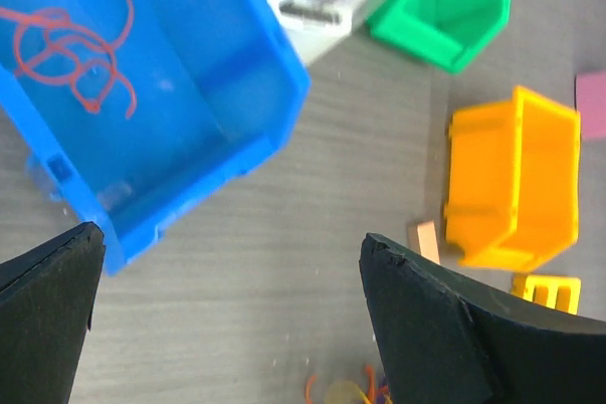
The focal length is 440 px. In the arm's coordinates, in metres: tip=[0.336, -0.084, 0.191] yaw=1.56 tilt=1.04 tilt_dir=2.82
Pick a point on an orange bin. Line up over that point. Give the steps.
Orange bin: pixel (513, 205)
Spot straight below the gripper: (133, 231)
Error right in the image ≈ 0.352 m
Error up in the image ≈ 0.023 m
Image right, in the arm's axes = (cos(yaw), sin(yaw)) = (cos(1.56), sin(1.56)) = (0.011, 1.000)
Image up, in the arm's axes = (-sin(yaw), cos(yaw)) = (-1.000, 0.011)
Move = error right × image right + error up × image up = 0.352 × (0.011, 1.000) + 0.023 × (-1.000, 0.011) = (-0.019, 0.352) m
New position = tip + move = (0.336, -0.084) + (-0.019, 0.352) = (0.317, 0.268) m
Distance to move = √((-0.019)² + 0.352²) = 0.353 m
Lined up before moving (within 0.02 m)? 0.353 ≥ 0.02, so no
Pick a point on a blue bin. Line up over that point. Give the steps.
Blue bin: pixel (213, 71)
Spot straight below the gripper: (133, 231)
Error right in the image ≈ 0.058 m
Error up in the image ≈ 0.113 m
Image right, in the arm's axes = (cos(yaw), sin(yaw)) = (cos(1.56), sin(1.56)) = (0.011, 1.000)
Image up, in the arm's axes = (-sin(yaw), cos(yaw)) = (-1.000, 0.011)
Move = error right × image right + error up × image up = 0.058 × (0.011, 1.000) + 0.113 × (-1.000, 0.011) = (-0.112, 0.059) m
New position = tip + move = (0.336, -0.084) + (-0.112, 0.059) = (0.224, -0.025) m
Distance to move = √((-0.112)² + 0.059²) = 0.127 m
Lined up before moving (within 0.02 m)? 0.127 ≥ 0.02, so no
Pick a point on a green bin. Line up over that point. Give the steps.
Green bin: pixel (471, 7)
Spot straight below the gripper: (133, 231)
Error right in the image ≈ 0.341 m
Error up in the image ≈ 0.226 m
Image right, in the arm's axes = (cos(yaw), sin(yaw)) = (cos(1.56), sin(1.56)) = (0.011, 1.000)
Image up, in the arm's axes = (-sin(yaw), cos(yaw)) = (-1.000, 0.011)
Move = error right × image right + error up × image up = 0.341 × (0.011, 1.000) + 0.226 × (-1.000, 0.011) = (-0.222, 0.343) m
New position = tip + move = (0.336, -0.084) + (-0.222, 0.343) = (0.114, 0.259) m
Distance to move = √((-0.222)² + 0.343²) = 0.409 m
Lined up before moving (within 0.02 m)? 0.409 ≥ 0.02, so no
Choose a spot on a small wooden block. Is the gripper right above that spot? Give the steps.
Small wooden block: pixel (421, 232)
Spot straight below the gripper: (133, 231)
Error right in the image ≈ 0.304 m
Error up in the image ≈ -0.004 m
Image right, in the arm's axes = (cos(yaw), sin(yaw)) = (cos(1.56), sin(1.56)) = (0.011, 1.000)
Image up, in the arm's axes = (-sin(yaw), cos(yaw)) = (-1.000, 0.011)
Move = error right × image right + error up × image up = 0.304 × (0.011, 1.000) + (-0.004) × (-1.000, 0.011) = (0.007, 0.304) m
New position = tip + move = (0.336, -0.084) + (0.007, 0.304) = (0.343, 0.220) m
Distance to move = √(0.007² + 0.304²) = 0.304 m
Lined up (within 0.02 m)? 0.304 ≥ 0.02, so no
